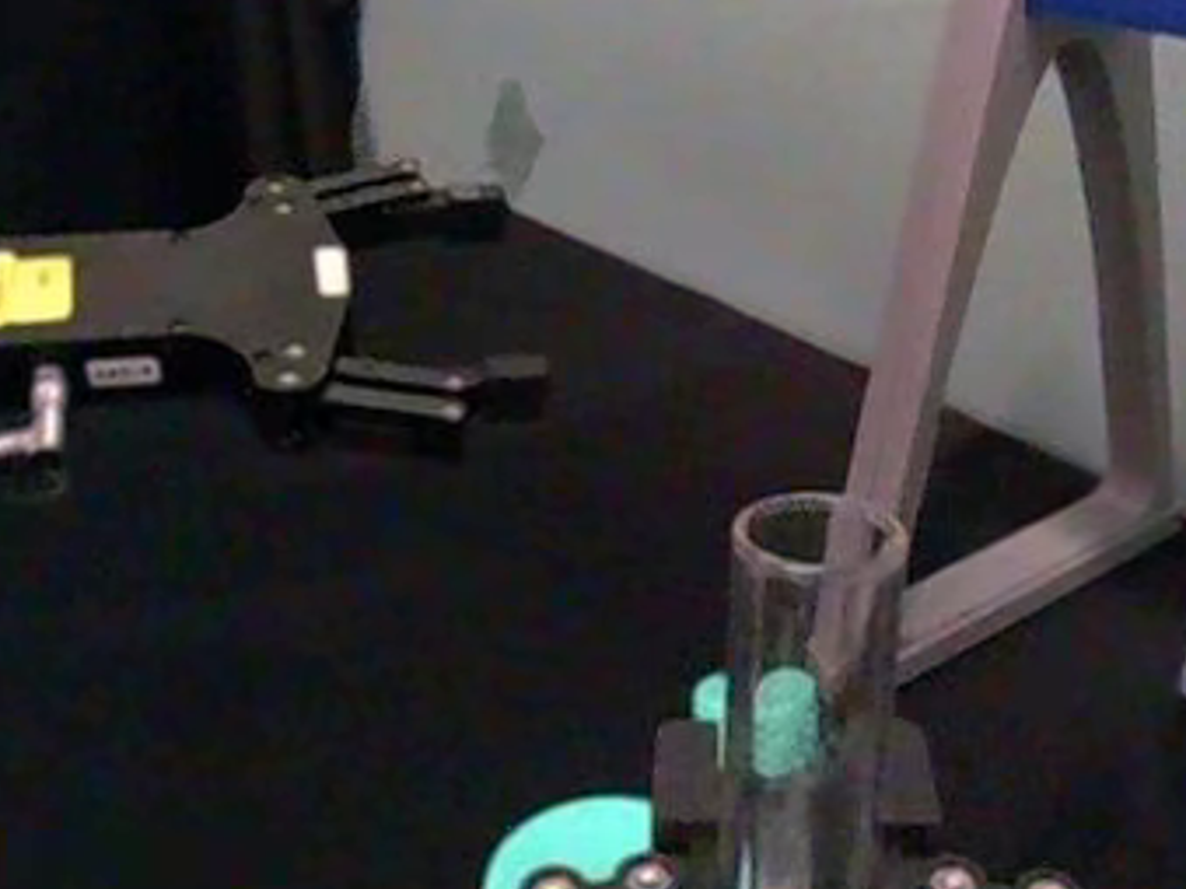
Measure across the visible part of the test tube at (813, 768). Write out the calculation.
Actual size ~ 1.5 cm
Opposite edges: (724, 766), (878, 771)
Apparent size = sqrt((878 - 724)**2 + (771 - 766)**2) = 154 px
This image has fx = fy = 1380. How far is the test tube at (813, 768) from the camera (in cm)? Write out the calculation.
Distance from the camera = focal length * actual size / apparent size = 1380 * 1.5 / 154 = 13.4 cm
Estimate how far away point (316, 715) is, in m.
0.410
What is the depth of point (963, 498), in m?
0.530
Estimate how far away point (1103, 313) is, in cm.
46.3
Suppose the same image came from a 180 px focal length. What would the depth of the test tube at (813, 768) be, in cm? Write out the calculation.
Distance from the camera = focal length * actual size / apparent size = 180 * 1.5 / 154 = 1.8 cm
